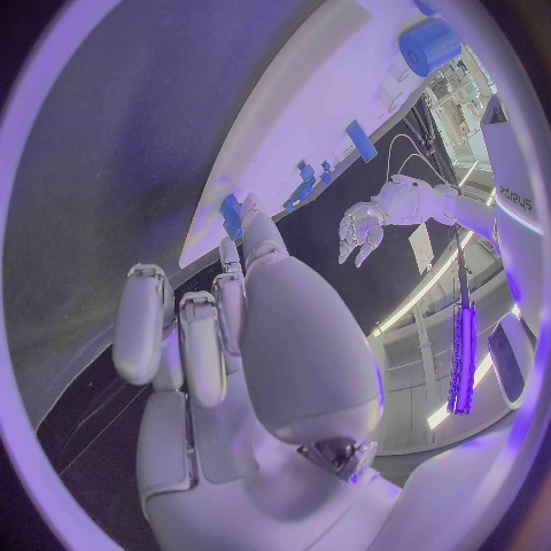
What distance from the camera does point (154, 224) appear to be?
0.080 m

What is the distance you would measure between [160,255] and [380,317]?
1.520 m

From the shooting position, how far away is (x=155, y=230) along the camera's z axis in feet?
0.278

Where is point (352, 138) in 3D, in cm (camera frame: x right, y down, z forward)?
(8.0, -10.6, 11.5)

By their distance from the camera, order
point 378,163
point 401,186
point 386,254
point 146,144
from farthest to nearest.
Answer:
1. point 386,254
2. point 378,163
3. point 401,186
4. point 146,144

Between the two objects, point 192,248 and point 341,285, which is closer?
point 192,248

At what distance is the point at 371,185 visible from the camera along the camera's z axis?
2.076ft

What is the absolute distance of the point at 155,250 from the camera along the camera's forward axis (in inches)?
4.02

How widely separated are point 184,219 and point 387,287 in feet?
4.663

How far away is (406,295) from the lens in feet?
3.352

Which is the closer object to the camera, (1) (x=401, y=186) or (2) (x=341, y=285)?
(1) (x=401, y=186)

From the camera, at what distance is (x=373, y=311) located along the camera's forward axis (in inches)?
45.18

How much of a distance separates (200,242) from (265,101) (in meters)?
0.133

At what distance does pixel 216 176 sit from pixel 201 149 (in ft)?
0.068

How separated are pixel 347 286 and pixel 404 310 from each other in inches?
60.03

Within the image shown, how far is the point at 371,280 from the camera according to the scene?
1.091 metres

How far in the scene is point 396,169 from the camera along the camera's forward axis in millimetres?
540

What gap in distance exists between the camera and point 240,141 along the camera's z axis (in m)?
0.069

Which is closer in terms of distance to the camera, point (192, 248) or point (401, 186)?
point (192, 248)

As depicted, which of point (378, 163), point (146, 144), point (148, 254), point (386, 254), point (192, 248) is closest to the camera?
point (146, 144)

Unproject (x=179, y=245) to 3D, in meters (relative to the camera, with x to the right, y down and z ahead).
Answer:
(-0.084, -0.022, 0.128)

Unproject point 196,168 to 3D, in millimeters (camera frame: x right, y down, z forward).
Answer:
(-41, -48, 73)
